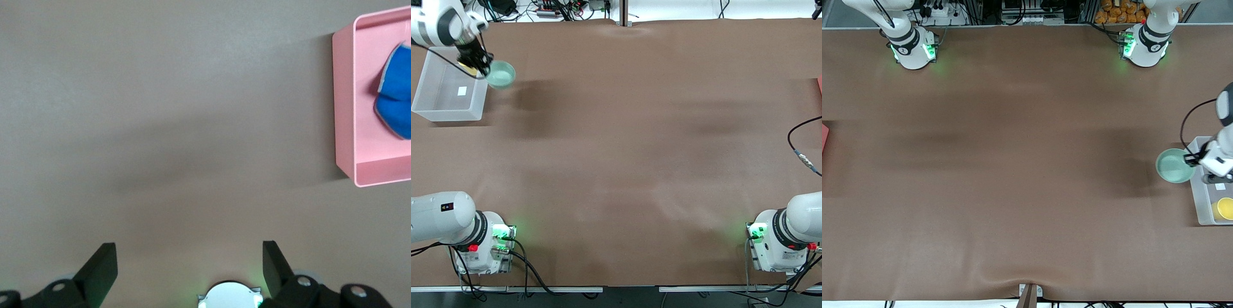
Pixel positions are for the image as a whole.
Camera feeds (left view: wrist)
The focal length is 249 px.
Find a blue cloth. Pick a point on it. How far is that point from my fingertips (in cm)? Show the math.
Where the fingertips would meet: at (190, 245), depth ≈ 16.4 cm
Blue cloth: at (392, 96), depth ≈ 50.2 cm
Ahead = object depth - fingertip depth = 50.2 - 16.4 = 33.8 cm
Right of the fingertips ≈ 38.9 cm
Down from the fingertips ≈ -17.9 cm
Distance = √(ahead² + right² + down²) = √(33.8² + 38.9² + (-17.9)²) = 54.6 cm
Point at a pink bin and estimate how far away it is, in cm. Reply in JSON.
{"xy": [343, 109], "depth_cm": 51.4}
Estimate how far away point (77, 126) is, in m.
0.587
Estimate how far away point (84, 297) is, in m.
0.111
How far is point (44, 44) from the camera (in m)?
0.537
